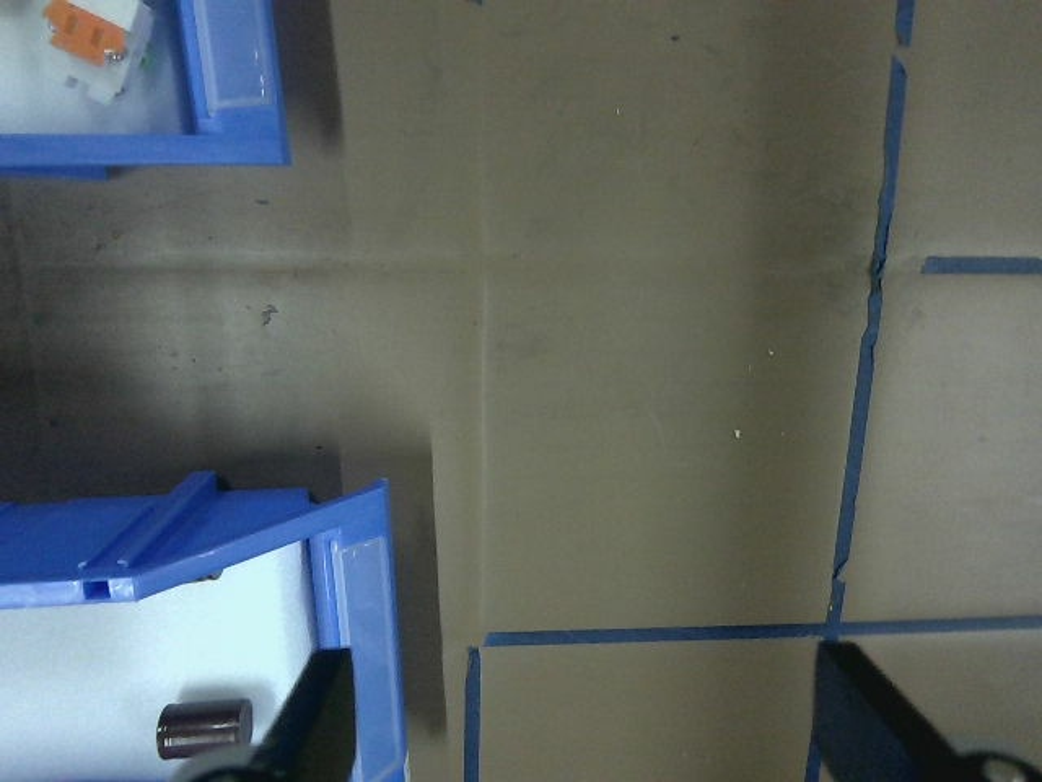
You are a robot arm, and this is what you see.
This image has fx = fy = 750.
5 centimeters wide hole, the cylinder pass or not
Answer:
yes
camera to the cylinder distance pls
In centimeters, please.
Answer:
About 43 centimeters from the camera.
